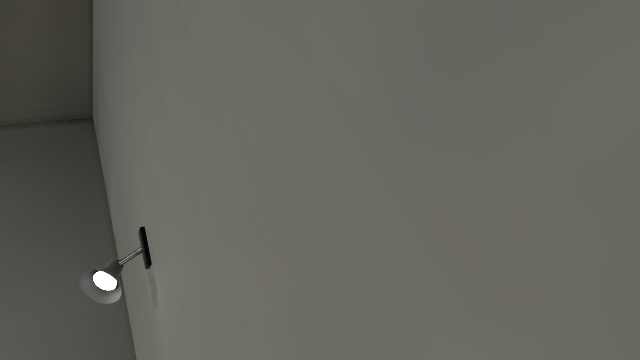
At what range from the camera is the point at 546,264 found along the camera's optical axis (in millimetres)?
208

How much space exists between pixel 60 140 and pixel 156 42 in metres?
1.77

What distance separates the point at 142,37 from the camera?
954 millimetres

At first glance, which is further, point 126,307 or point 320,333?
point 126,307

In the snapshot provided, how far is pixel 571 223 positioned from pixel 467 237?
59mm

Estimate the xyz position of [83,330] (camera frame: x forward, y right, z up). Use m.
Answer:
(2.171, -0.980, -0.624)

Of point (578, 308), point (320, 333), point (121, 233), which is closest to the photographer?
point (578, 308)

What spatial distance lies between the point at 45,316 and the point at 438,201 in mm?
2278

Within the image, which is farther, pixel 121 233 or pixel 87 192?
pixel 87 192

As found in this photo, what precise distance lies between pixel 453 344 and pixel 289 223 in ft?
0.68

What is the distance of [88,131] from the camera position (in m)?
2.43

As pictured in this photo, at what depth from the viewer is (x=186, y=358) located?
3.402 feet

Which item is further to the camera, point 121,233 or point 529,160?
point 121,233

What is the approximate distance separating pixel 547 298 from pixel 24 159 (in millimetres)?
2496

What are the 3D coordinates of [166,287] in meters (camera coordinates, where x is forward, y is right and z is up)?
(1.139, -0.334, -0.234)

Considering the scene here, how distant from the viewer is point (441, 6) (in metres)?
0.24

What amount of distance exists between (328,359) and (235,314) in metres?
0.26

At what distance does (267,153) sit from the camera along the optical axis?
1.536ft

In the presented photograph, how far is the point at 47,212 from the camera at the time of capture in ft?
7.40

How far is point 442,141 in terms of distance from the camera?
0.25m

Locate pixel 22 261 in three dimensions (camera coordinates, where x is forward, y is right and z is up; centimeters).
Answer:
(216.3, -122.8, -33.6)

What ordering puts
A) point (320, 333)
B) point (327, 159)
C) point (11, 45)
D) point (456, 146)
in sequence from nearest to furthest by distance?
point (456, 146) → point (327, 159) → point (320, 333) → point (11, 45)

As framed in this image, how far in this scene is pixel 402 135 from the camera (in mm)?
282
